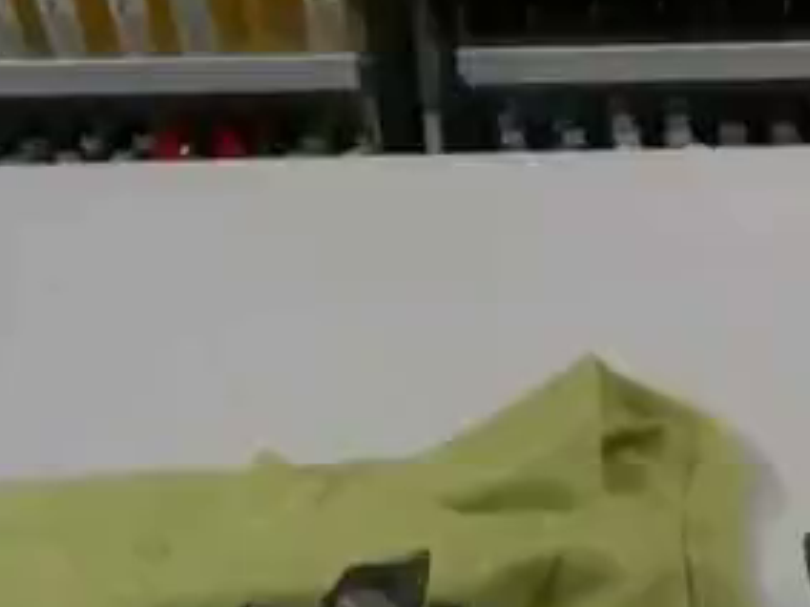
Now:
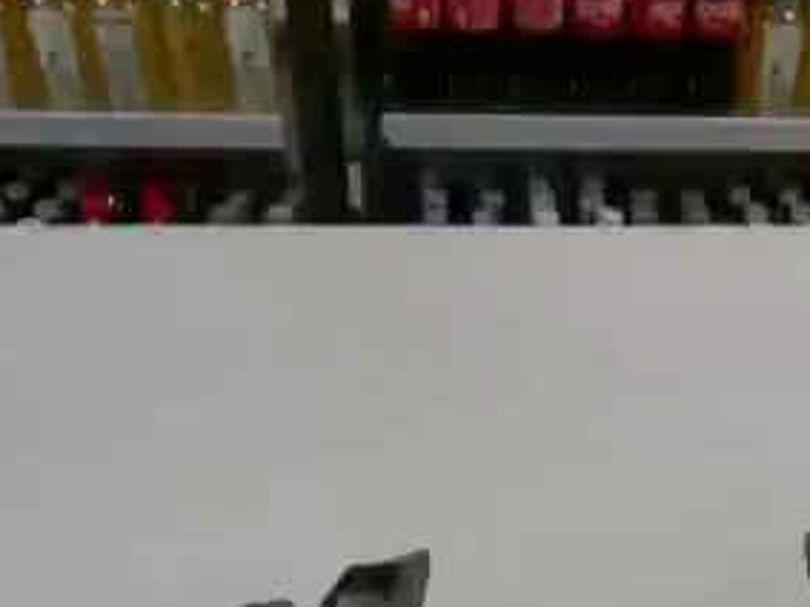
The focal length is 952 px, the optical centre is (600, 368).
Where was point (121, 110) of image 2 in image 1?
[191, 53]
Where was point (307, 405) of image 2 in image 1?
[394, 342]
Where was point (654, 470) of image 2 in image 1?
[792, 412]
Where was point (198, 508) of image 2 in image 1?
[277, 457]
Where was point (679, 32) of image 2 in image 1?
out of view
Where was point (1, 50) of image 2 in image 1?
out of view
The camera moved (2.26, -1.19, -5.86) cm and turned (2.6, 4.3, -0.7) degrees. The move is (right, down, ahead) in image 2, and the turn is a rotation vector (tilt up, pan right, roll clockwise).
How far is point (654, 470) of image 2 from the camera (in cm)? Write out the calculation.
In image 1: (792, 412)
Lens distortion: small
With the camera's turn undone = (792, 412) rotated by (-2.6, -4.3, 0.7) degrees = (718, 457)
Parallax in x = 718 − 654 = 64 px
Pixels from centre = 718 − 600 = 118 px
Depth = (focal length × move right − pixels from centre × move ahead) ÷ parallax = (952 × 2.26 − 118 × (-5.86)) ÷ 64 = (2151.52 − (-691.48)) ÷ 64 = 2843 ÷ 64 = 44.4 cm
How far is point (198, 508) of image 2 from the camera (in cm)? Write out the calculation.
In image 1: (277, 457)
Lens distortion: small
With the camera's turn undone = (277, 457) rotated by (-2.6, -4.3, 0.7) degrees = (192, 500)
Parallax in y = 500 − 508 = -8 px, too small to triangulate
Depth ≈ 39.8 cm
